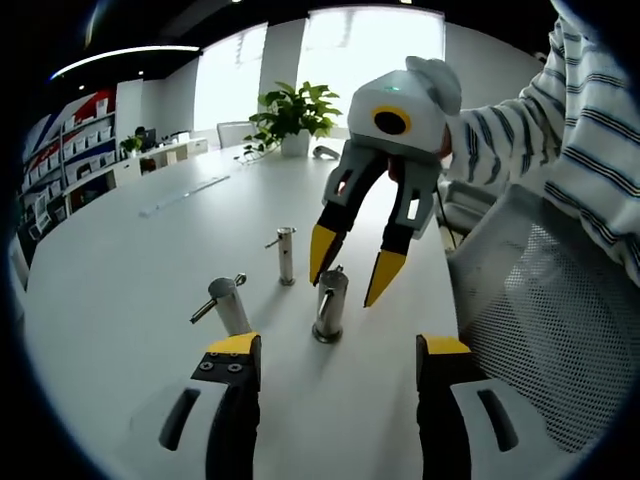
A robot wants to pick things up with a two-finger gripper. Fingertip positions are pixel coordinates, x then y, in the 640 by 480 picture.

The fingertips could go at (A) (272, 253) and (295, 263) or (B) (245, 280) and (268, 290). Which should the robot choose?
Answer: A

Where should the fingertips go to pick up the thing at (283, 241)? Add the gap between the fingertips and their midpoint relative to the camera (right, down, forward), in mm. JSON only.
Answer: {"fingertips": [[269, 252], [295, 266]], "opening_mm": 34, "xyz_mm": [-53, 14, 202]}

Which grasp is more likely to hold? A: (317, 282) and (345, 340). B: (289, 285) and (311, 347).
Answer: A

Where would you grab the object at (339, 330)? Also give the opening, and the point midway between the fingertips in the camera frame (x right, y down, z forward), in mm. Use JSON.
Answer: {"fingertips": [[303, 302], [356, 309]], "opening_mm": 41, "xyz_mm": [-4, 47, 158]}

